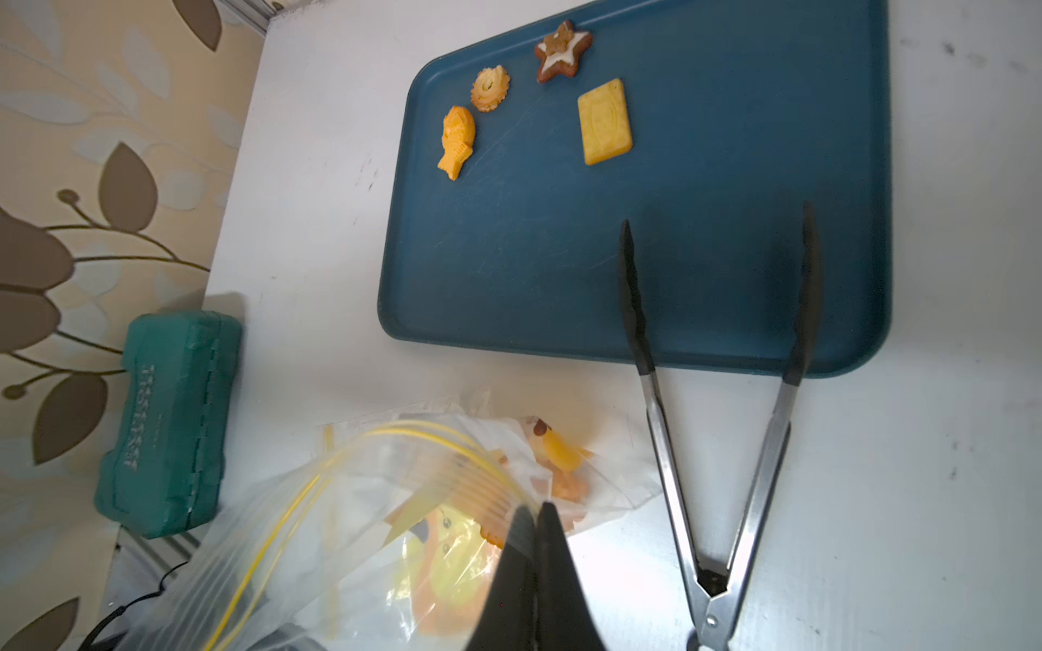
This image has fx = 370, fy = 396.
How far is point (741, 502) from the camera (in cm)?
21.6
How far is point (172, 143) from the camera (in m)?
0.541
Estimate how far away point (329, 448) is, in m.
0.376
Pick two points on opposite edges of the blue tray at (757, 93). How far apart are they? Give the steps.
True size ≈ 38.1 cm
Edge pixels: (393, 187), (889, 187)
Size in the image = 889 − 393 = 496 px
